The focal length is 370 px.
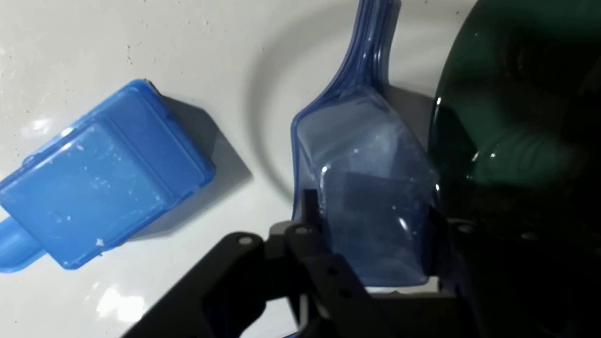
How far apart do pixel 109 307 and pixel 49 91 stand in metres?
0.121

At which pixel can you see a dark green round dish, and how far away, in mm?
(510, 49), 188 mm

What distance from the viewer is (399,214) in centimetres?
14.4

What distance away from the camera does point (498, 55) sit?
189 millimetres

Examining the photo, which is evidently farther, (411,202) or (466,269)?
(411,202)

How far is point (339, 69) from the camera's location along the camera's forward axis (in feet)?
0.627

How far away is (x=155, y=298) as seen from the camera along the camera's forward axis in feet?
0.693

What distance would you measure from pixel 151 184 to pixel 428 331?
0.374 feet

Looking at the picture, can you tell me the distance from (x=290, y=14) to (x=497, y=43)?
104mm

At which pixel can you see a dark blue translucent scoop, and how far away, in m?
(362,151), 0.150 m

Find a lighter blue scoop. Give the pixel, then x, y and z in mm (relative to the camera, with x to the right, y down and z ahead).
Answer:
(102, 181), at (-78, 5, 145)

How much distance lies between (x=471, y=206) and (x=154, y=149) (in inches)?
6.65

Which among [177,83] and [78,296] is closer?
[177,83]

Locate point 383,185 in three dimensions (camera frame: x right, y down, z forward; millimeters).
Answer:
(32, 7, 146)

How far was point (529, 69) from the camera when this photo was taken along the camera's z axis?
19.0 cm

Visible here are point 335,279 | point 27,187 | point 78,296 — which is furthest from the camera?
point 78,296

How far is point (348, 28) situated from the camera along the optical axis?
0.615 feet

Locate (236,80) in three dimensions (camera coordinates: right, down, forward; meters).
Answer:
(-0.032, -0.045, 0.187)

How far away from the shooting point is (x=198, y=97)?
0.187m

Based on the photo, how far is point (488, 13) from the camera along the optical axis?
0.614 ft
